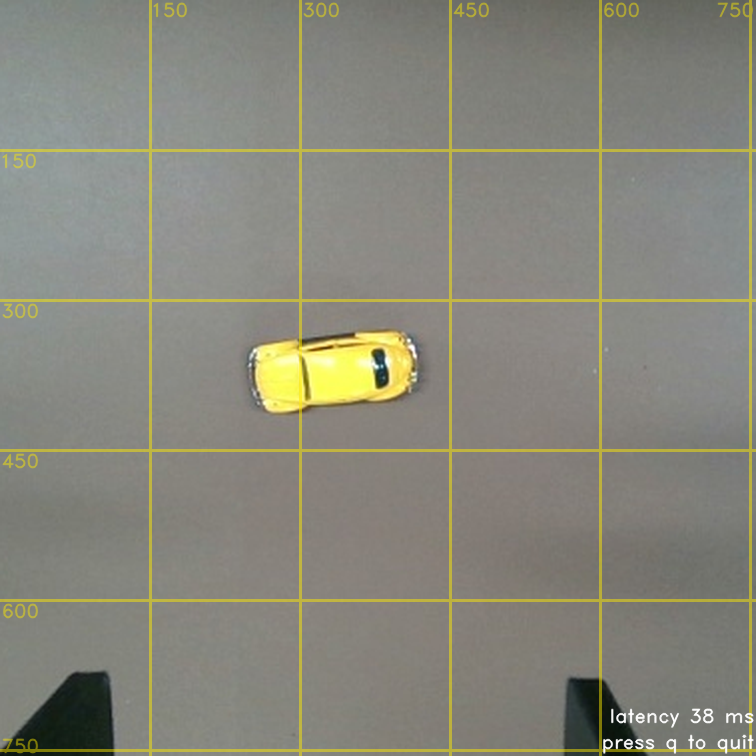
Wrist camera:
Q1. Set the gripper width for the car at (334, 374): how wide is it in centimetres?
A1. Approximately 4.5 centimeters

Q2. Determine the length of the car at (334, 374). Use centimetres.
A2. Approximately 11.1 centimeters

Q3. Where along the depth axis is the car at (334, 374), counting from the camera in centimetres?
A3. Approximately 49.9 centimeters

